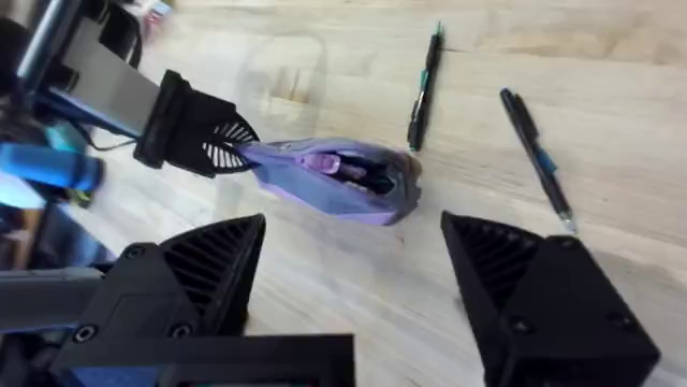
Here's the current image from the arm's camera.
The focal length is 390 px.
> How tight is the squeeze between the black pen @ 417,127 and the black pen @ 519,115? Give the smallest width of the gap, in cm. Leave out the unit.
7.7
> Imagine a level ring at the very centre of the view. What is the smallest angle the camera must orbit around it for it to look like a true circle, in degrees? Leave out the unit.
37
